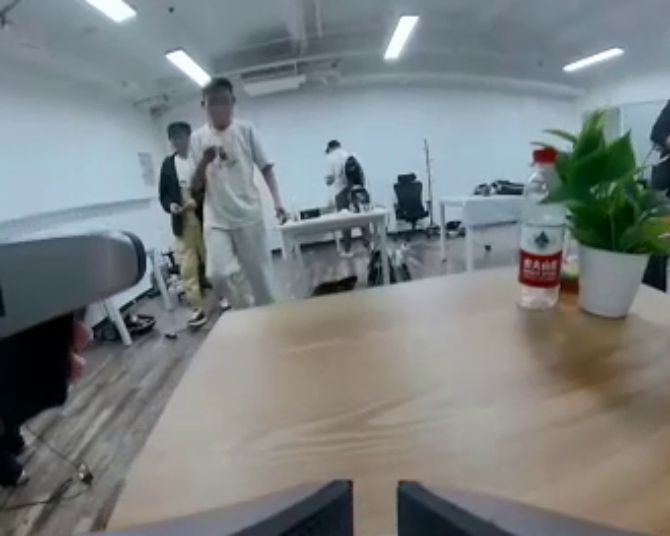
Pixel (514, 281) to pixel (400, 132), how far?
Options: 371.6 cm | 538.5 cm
538.5 cm

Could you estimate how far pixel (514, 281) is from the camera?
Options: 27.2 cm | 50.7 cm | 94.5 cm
50.7 cm

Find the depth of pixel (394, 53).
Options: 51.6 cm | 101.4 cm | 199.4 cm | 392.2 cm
392.2 cm

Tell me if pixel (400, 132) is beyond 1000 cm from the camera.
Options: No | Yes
No

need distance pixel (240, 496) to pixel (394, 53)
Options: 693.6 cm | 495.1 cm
495.1 cm

